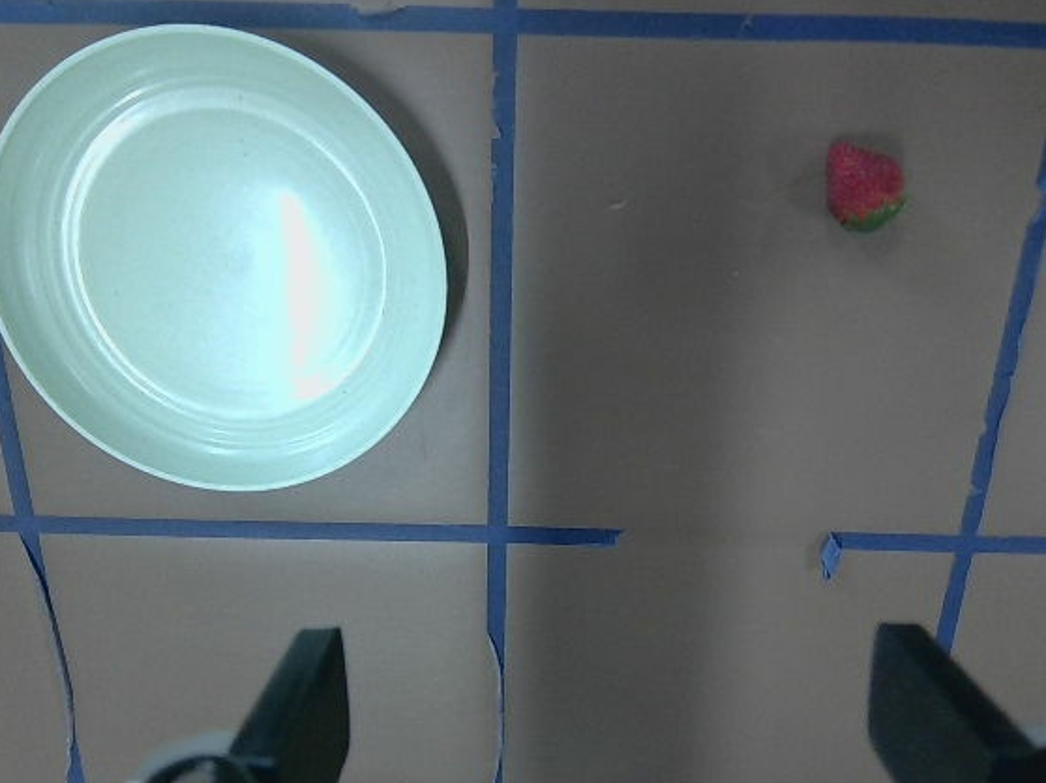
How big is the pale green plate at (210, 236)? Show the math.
Actual size ≈ 19.6 cm
Edge pixels: (58, 412), (366, 105)
Size in the image = √((366 - 58)² + (412 - 105)²) = 435 px
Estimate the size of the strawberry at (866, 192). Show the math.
Actual size ≈ 3.3 cm
Edge pixels: (866, 150), (866, 231)
Size in the image = 231 - 150 = 81 px
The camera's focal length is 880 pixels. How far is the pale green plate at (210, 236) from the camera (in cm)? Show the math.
Distance from the camera = focal length · actual size / size in the image = 880 · 19.6 / 435 = 39.7 cm
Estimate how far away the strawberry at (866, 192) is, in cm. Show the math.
Distance from the camera = focal length · actual size / size in the image = 880 · 3.3 / 81 = 35.9 cm
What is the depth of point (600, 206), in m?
0.388
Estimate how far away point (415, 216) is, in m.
0.374
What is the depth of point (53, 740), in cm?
49.3
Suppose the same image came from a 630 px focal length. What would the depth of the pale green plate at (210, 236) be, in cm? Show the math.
Distance from the camera = focal length · actual size / size in the image = 630 · 19.6 / 435 = 28.4 cm
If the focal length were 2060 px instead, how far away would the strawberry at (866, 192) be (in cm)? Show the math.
Distance from the camera = focal length · actual size / size in the image = 2060 · 3.3 / 81 = 83.9 cm
